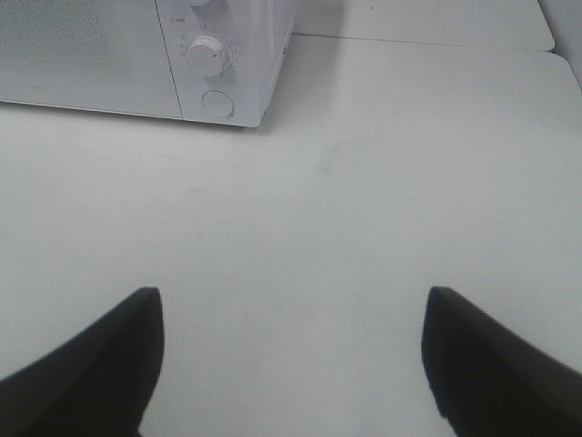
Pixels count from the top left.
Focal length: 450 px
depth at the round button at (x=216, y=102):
51.0 cm
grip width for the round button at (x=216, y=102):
3.6 cm
